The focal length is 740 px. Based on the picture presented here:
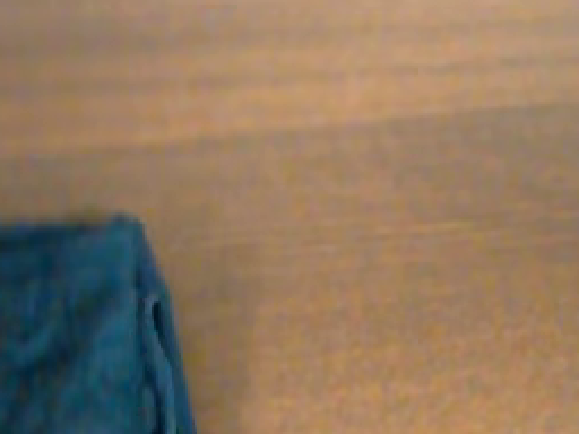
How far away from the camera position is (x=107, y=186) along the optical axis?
1.520 feet

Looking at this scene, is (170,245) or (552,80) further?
(552,80)

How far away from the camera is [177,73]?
50.8cm

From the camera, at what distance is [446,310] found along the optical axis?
1.323ft

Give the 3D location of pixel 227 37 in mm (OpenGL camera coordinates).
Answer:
(-39, 121, -523)

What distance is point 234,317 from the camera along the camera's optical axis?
41.2 centimetres

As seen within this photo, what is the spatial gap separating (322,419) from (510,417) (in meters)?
0.099

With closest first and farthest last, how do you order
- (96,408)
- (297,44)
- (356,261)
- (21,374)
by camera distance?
(96,408) → (21,374) → (356,261) → (297,44)

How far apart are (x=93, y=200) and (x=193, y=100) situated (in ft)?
0.298

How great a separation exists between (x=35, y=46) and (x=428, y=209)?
0.283 meters

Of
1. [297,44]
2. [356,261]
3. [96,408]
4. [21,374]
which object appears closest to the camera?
[96,408]

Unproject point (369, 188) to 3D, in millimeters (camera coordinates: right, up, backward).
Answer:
(50, 17, -451)

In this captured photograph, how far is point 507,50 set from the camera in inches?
19.81

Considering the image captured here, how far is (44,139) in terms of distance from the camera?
48.5 cm

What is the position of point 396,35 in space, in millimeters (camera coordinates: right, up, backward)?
(76, 126, -516)

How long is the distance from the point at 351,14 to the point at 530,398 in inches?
11.69

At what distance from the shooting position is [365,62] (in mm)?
505

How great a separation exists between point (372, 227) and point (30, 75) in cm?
24.4

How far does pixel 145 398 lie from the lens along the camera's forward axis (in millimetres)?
336

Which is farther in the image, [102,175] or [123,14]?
[123,14]

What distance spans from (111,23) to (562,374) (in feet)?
1.227

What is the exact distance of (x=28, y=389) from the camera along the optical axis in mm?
351

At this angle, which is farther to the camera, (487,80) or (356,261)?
(487,80)
